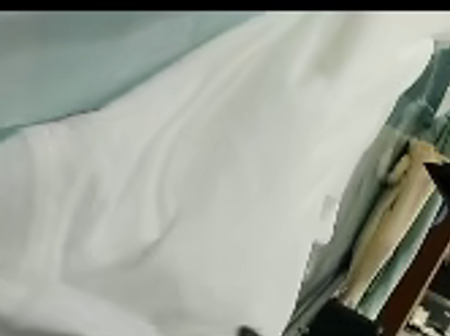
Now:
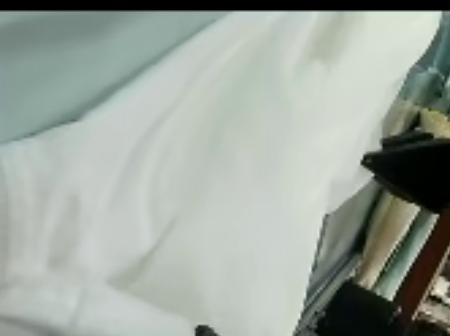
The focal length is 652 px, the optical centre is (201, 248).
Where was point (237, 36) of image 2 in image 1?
[245, 47]
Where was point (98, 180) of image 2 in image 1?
[110, 171]
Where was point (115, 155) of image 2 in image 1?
[127, 149]
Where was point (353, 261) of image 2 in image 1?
[337, 281]
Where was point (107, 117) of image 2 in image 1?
[122, 111]
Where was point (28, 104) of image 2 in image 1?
[53, 89]
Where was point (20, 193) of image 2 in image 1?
[38, 175]
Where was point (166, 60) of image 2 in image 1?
[180, 63]
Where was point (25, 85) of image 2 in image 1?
[52, 71]
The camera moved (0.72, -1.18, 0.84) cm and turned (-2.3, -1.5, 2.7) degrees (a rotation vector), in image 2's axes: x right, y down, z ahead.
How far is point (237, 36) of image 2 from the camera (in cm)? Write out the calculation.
Match in image 1: (245, 47)
Lens distortion: small
Without the rotation = (245, 47) rotated by (2.3, 1.5, -2.7) degrees = (253, 15)
Shift in y = 15 − 36 = -21 px
Pixels from centre = 15 − 248 = -233 px
Depth = (focal length × move down − pixels from centre × move ahead) ÷ shift = (652 × (-1.18) − (-233) × 0.84) ÷ (-21) = (-769.36 − (-195.72)) ÷ (-21) = -573.64 ÷ (-21) = 27.3 cm
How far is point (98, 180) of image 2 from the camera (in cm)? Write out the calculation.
Match in image 1: (110, 171)
Lens distortion: small
Without the rotation = (110, 171) rotated by (2.3, 1.5, -2.7) degrees = (123, 149)
Shift in y = 149 − 180 = -31 px
Pixels from centre = 149 − 248 = -99 px
Depth = (focal length × move down − pixels from centre × move ahead) ÷ shift = (652 × (-1.18) − (-99) × 0.84) ÷ (-31) = (-769.36 − (-83.16)) ÷ (-31) = -686.2 ÷ (-31) = 22.1 cm
